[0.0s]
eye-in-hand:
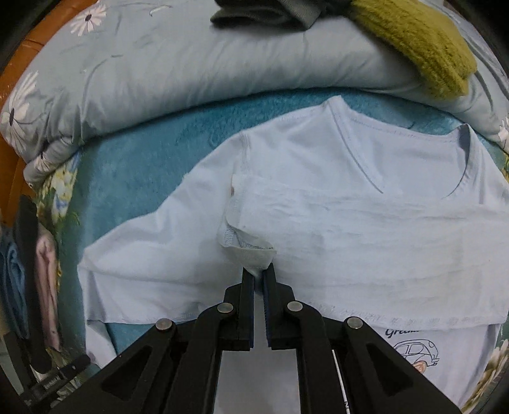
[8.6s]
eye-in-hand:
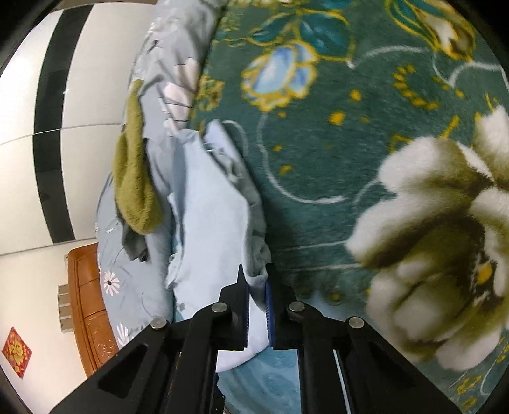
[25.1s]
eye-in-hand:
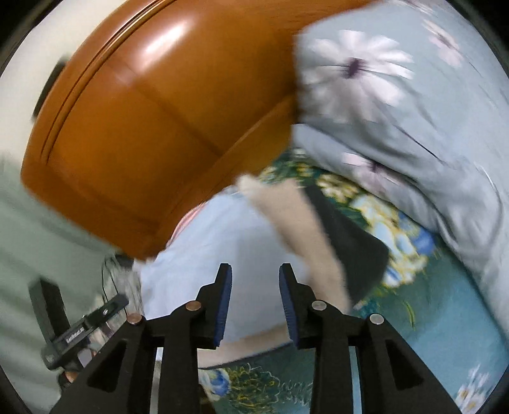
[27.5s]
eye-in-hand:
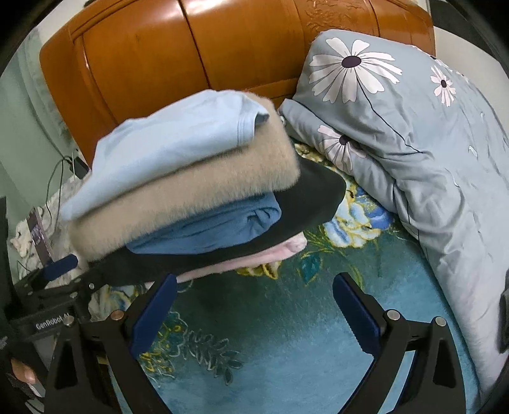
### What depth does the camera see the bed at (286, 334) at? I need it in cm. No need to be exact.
about 23 centimeters

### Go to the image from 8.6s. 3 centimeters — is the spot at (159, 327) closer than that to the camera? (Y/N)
N

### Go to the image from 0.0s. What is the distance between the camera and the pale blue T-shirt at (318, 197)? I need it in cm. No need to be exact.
about 14 centimeters

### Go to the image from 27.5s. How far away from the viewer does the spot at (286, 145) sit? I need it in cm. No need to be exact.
about 16 centimeters

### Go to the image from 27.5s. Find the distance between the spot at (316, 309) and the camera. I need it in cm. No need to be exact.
about 25 centimeters

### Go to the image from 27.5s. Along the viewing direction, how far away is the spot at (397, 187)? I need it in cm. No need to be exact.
about 27 centimeters

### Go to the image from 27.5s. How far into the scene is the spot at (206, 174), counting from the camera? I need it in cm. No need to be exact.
about 16 centimeters

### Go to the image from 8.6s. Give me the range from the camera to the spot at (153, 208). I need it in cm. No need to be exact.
about 29 centimeters

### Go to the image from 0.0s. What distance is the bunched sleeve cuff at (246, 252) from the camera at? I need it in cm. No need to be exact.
about 11 centimeters

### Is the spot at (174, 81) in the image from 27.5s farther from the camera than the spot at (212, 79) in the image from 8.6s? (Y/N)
Y

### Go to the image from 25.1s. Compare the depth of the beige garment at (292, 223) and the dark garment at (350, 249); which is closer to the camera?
the beige garment

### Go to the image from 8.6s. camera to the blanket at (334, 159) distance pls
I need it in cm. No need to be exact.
about 10 centimeters

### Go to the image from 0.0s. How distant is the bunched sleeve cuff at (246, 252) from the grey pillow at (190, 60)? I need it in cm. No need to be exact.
about 19 centimeters

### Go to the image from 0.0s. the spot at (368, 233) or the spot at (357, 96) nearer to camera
the spot at (368, 233)

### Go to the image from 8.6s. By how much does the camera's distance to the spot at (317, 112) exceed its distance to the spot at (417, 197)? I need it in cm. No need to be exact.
about 3 centimeters

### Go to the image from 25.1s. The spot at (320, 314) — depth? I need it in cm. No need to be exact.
about 7 centimeters

